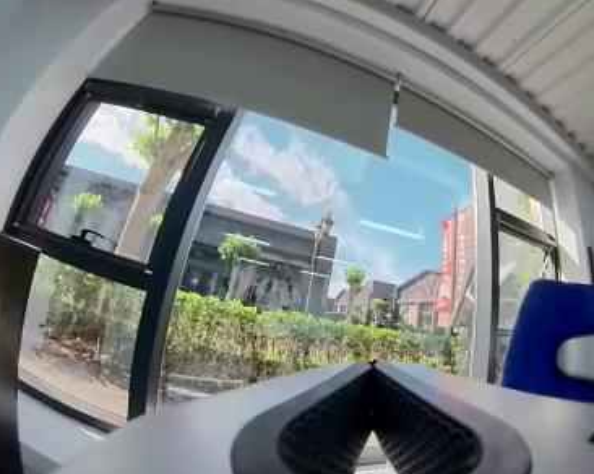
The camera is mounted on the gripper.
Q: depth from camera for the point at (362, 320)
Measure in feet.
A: 4.0
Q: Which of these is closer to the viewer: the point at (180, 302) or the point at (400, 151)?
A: point at (180, 302)
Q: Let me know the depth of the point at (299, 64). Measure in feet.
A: 4.2
